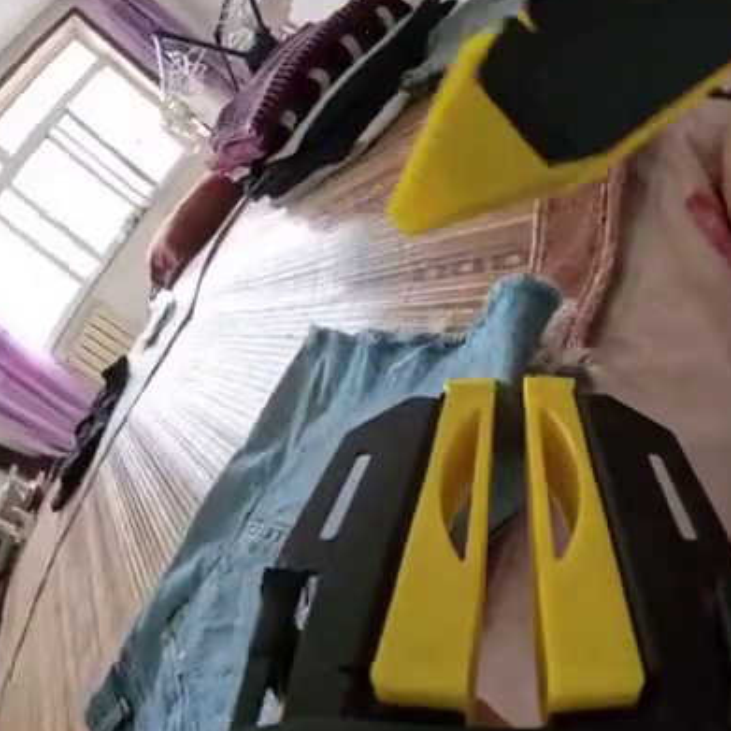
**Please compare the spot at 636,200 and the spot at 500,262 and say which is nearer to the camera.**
the spot at 636,200

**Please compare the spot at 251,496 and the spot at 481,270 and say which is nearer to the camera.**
the spot at 481,270

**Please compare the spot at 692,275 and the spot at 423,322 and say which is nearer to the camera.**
the spot at 692,275

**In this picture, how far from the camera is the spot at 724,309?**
32.4 cm

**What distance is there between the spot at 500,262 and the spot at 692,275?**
17.9 cm

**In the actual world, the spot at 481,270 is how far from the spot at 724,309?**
23.2 cm

